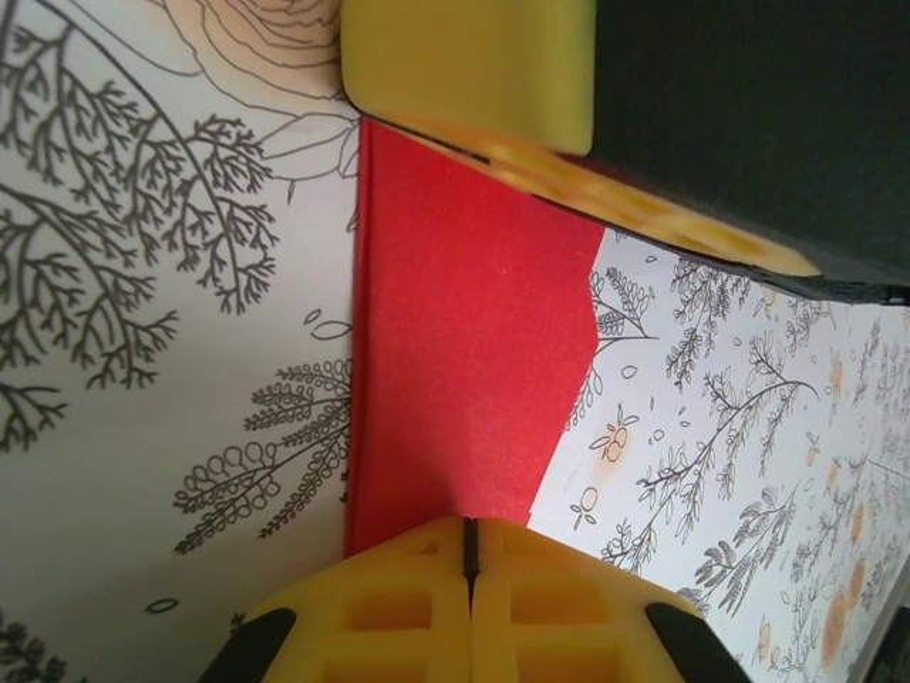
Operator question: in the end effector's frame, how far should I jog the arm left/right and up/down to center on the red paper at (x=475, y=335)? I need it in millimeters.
right 1 mm, up 31 mm
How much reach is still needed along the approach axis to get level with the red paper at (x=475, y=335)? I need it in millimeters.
17 mm
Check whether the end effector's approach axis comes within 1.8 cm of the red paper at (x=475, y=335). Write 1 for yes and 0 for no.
0
